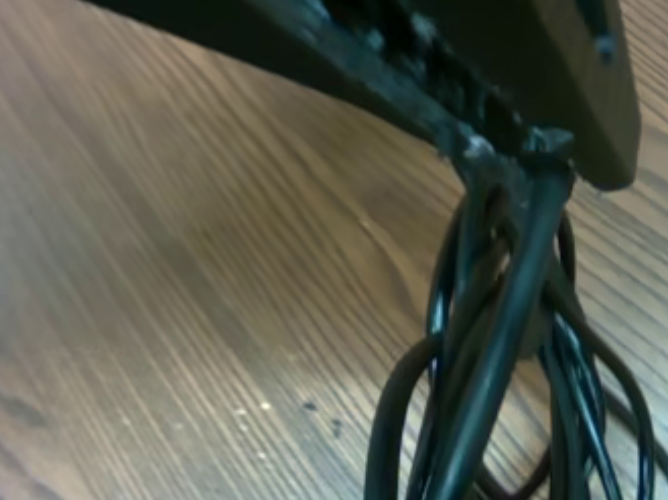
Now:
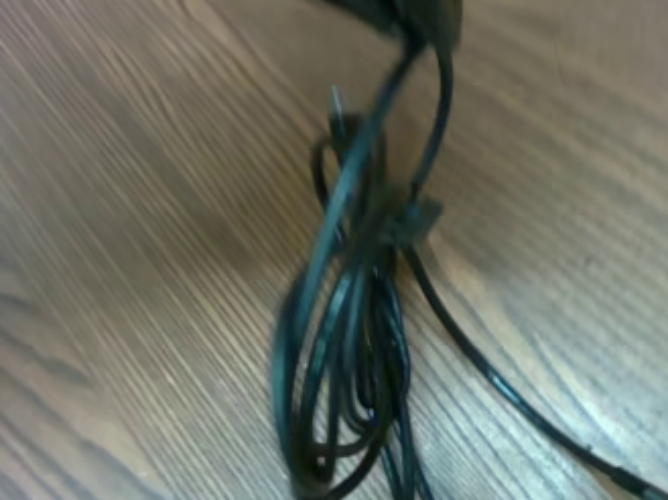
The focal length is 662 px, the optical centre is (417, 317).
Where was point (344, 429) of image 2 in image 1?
moved
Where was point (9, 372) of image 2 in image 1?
out of view
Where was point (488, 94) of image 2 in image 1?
hidden
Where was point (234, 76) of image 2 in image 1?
[207, 98]
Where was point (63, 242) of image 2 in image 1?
[29, 275]
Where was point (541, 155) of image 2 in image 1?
hidden
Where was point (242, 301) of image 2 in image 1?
[203, 337]
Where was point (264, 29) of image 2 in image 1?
hidden
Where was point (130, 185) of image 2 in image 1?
[98, 215]
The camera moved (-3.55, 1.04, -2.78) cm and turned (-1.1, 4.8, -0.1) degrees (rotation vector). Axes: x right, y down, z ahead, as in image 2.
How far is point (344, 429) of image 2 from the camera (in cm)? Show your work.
Same point in image 1: it moved, so can't triangulate
Estimated depth: about 28.4 cm
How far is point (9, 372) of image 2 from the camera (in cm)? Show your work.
Same point in image 1: out of view, so can't triangulate
Estimated depth: about 30.2 cm
